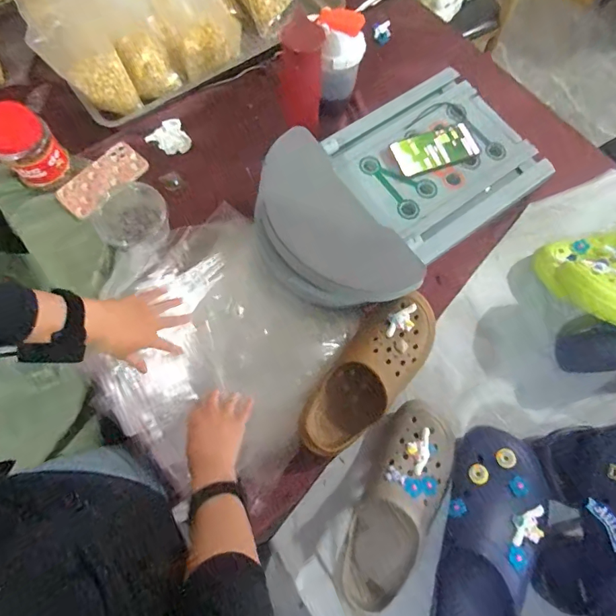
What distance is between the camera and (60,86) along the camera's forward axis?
76.0 centimetres

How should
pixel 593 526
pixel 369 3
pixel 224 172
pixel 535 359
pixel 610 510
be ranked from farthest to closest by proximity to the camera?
1. pixel 369 3
2. pixel 224 172
3. pixel 535 359
4. pixel 593 526
5. pixel 610 510

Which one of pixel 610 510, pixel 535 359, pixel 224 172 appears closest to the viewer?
pixel 610 510

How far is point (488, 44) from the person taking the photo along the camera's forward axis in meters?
1.235

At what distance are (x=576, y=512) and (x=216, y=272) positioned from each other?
2.152ft

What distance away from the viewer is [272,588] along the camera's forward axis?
1.117 meters

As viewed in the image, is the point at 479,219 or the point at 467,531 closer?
the point at 467,531

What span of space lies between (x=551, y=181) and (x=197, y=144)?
2.194ft

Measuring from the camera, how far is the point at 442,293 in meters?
0.708

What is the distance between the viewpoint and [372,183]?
705mm

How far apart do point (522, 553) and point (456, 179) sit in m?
0.556

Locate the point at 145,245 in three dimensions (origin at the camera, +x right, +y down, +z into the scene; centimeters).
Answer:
(-25.3, -10.0, 64.3)

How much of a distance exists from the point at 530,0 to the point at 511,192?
5.323ft

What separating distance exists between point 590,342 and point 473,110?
1.478 feet

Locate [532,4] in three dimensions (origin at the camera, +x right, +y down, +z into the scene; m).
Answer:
(0.974, -1.322, 1.704)

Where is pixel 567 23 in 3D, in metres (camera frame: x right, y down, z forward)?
(1.120, -1.230, 1.692)

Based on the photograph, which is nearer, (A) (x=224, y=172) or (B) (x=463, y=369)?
(B) (x=463, y=369)

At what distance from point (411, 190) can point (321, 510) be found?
532 millimetres

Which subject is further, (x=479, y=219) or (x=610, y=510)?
(x=479, y=219)

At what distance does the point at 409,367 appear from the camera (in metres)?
0.625

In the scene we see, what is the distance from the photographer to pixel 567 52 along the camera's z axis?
174.5 centimetres

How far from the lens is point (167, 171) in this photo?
747 millimetres

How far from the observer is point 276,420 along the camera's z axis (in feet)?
2.093
